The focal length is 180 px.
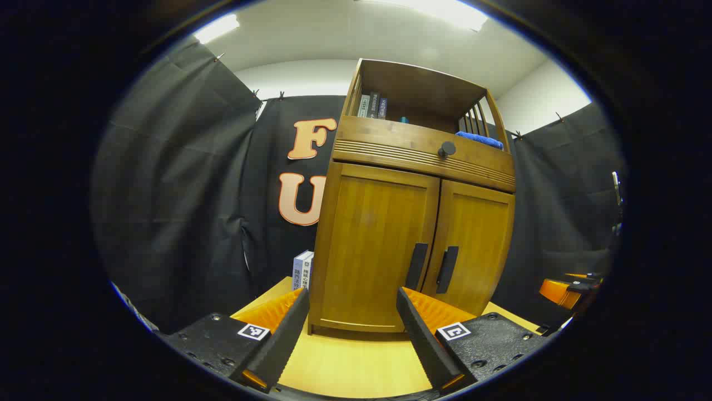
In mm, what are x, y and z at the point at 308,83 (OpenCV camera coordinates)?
(-356, -1035, 1040)

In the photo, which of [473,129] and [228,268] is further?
[228,268]

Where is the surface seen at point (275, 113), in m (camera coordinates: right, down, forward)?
(-0.565, -0.712, 1.014)

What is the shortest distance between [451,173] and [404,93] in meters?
0.570

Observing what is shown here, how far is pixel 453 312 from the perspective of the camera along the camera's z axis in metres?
0.086

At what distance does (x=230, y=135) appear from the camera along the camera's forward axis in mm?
772

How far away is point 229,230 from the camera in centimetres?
82.3

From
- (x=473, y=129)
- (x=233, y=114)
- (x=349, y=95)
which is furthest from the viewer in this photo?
(x=233, y=114)

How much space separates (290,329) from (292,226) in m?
0.964

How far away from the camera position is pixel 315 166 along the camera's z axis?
0.971 meters

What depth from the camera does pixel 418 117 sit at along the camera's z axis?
0.782 m

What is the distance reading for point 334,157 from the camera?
1.359ft

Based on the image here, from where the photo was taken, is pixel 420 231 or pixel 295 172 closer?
pixel 420 231

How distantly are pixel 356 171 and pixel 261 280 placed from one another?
109.2 centimetres

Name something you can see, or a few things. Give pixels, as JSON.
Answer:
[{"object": "bench", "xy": [356, 362]}]

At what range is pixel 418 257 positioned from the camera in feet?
1.183

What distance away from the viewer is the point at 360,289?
397mm

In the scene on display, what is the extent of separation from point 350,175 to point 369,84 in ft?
1.934
